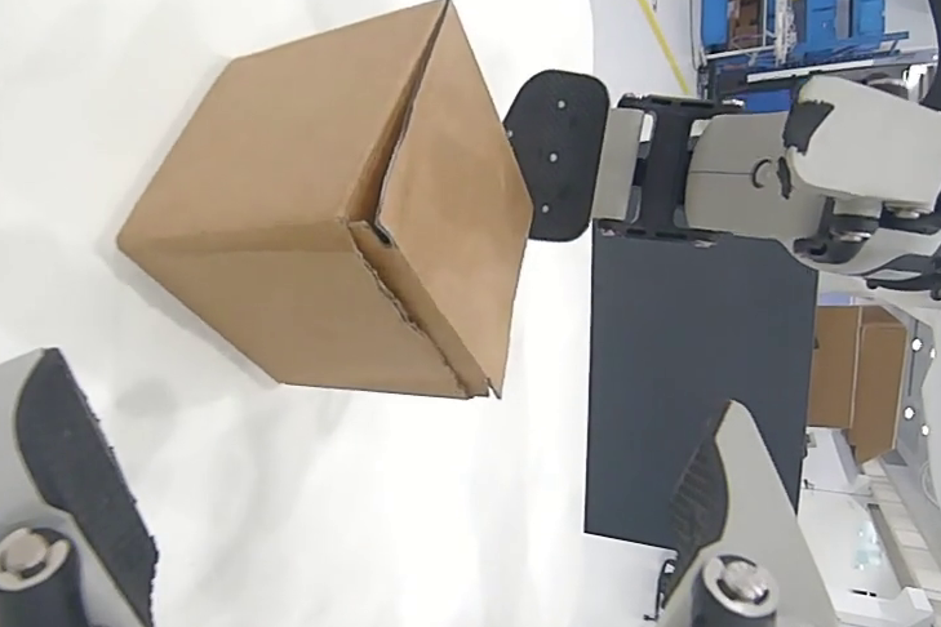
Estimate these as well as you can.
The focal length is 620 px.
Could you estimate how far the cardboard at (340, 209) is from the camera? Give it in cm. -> 13.2
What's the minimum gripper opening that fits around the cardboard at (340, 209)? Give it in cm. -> 11.4
